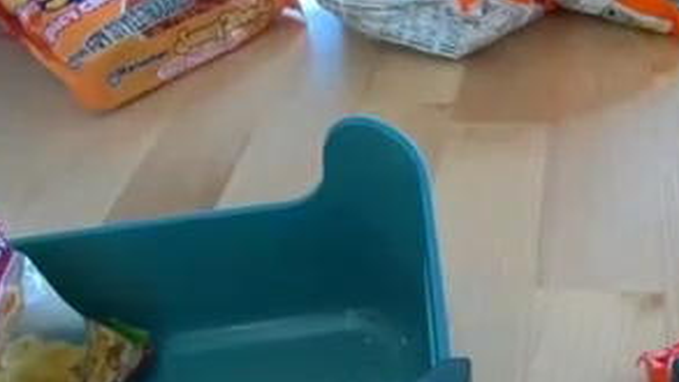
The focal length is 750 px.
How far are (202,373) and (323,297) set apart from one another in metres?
0.050

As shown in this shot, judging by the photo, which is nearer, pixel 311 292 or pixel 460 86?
pixel 311 292

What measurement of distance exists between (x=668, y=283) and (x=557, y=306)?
0.043 metres

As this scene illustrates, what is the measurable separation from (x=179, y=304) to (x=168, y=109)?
0.524ft

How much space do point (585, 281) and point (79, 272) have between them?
0.177m

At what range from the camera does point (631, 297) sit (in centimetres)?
26.1

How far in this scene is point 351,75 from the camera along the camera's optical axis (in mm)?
407

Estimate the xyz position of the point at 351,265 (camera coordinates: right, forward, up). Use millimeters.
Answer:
(5, 265, -26)

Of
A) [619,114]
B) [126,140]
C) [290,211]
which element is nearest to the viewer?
[290,211]

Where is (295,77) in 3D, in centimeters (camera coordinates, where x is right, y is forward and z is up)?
(-2.1, 41.7, 5.9)

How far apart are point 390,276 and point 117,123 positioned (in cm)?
20.8

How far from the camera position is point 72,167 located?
1.285 ft

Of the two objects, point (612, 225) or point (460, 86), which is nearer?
point (612, 225)

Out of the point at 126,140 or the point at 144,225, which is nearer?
the point at 144,225

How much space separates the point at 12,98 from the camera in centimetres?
45.1

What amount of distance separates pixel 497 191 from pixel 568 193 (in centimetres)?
3.1

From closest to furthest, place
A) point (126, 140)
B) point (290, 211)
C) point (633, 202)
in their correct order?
point (290, 211), point (633, 202), point (126, 140)

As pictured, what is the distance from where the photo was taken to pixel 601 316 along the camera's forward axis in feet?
0.848

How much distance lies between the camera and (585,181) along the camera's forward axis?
31.2 centimetres

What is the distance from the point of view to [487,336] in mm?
264

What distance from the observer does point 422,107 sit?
1.227 ft

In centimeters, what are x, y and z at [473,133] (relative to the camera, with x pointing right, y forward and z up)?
(6.4, 35.2, 2.7)

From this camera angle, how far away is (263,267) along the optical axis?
270 mm
